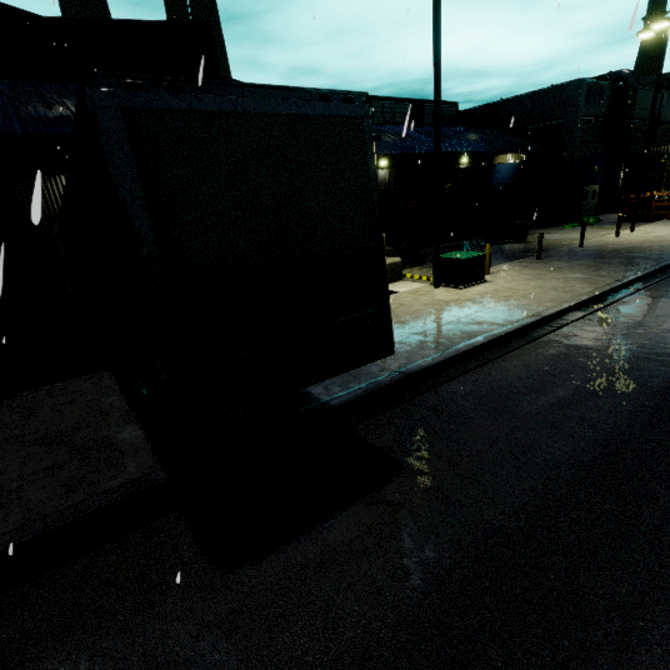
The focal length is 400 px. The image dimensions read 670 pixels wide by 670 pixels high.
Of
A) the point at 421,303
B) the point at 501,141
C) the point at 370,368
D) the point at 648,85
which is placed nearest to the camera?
the point at 370,368

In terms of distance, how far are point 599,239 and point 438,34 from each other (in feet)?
51.4

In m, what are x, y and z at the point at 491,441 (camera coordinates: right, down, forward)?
(2.41, 1.65, 5.98)

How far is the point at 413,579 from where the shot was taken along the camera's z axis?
3.90 meters

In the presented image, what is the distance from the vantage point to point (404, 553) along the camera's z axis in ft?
13.8

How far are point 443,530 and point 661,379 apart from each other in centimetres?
579

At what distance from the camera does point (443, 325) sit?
1062cm

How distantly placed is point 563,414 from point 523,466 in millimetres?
1725

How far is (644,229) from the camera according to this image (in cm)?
2426

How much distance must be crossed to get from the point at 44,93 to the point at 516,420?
16626mm

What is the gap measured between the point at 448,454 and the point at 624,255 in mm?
16593

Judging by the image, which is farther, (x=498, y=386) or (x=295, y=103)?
(x=498, y=386)

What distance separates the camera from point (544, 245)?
74.9 feet

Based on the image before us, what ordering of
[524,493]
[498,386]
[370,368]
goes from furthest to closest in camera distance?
[370,368]
[498,386]
[524,493]

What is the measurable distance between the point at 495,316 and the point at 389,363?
4.13 m

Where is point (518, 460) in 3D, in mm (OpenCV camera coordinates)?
(2599, 1787, 5499)

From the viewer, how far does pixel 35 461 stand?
20.3 ft

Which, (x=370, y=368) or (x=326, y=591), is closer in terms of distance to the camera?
(x=326, y=591)

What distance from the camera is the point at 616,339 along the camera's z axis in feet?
30.5

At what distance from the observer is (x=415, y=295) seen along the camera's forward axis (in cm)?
1400

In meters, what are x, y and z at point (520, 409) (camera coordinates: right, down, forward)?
(3.22, 1.30, 6.78)

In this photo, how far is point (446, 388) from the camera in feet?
25.6
